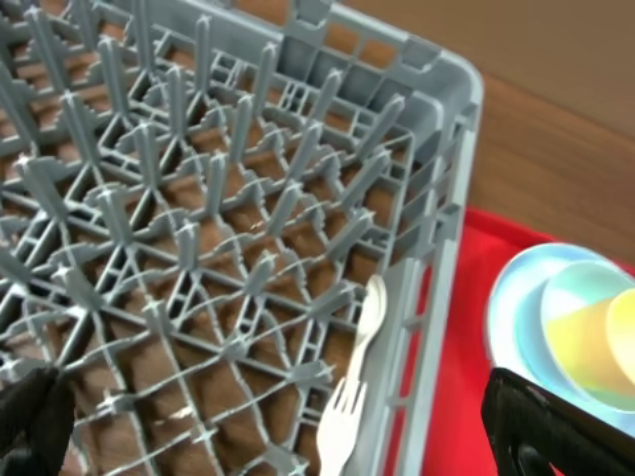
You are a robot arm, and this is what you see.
to get centred horizontally in the frame, the pale mint-green bowl seen at (x=570, y=286) needs to go left.
The answer for where the pale mint-green bowl seen at (x=570, y=286) is vertically in the image relative to the white plastic fork seen at (x=355, y=384) is up.
For the white plastic fork seen at (x=355, y=384) to line up with the gripper, a person would need to move it in this view to the left.
